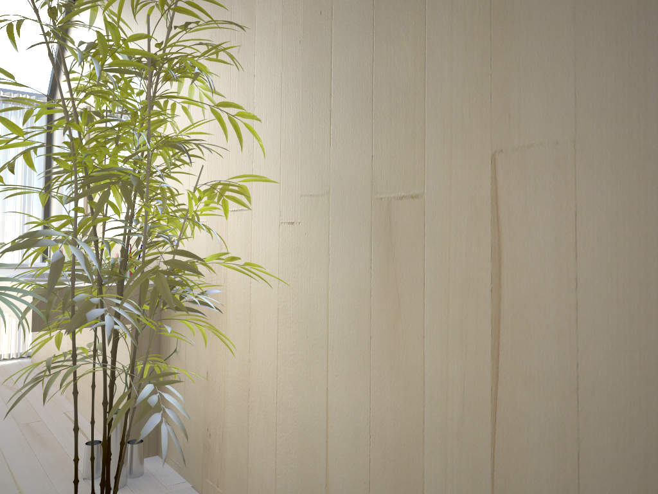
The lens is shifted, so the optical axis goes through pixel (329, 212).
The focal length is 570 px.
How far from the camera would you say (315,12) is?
1686 millimetres

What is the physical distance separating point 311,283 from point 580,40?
956 millimetres

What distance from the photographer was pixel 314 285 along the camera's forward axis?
1637 mm

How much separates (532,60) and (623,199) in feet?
1.06

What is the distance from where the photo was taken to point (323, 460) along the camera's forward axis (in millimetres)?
1573

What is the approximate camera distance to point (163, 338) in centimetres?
257

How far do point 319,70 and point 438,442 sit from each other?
104 centimetres

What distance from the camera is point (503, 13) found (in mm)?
1146

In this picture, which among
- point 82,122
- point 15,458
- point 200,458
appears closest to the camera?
point 82,122

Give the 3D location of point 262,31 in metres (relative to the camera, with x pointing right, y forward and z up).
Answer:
(-0.23, 1.94, 0.62)

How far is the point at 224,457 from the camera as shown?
2.05m

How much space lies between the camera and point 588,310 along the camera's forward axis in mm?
981

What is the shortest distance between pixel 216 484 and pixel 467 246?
1.47 m

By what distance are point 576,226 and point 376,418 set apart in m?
0.71

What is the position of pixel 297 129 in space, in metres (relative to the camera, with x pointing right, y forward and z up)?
(-0.10, 1.74, 0.25)

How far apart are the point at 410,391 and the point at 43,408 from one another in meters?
2.75

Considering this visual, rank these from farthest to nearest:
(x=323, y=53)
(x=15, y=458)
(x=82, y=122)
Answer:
(x=15, y=458) → (x=323, y=53) → (x=82, y=122)

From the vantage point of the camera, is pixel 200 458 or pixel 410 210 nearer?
pixel 410 210

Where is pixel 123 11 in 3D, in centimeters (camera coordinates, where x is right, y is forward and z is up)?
(-117, 325, 115)

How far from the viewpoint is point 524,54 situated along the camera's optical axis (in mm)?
1102

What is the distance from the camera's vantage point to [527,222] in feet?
3.55

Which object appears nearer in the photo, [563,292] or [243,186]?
[563,292]

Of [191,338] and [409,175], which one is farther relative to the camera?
[191,338]
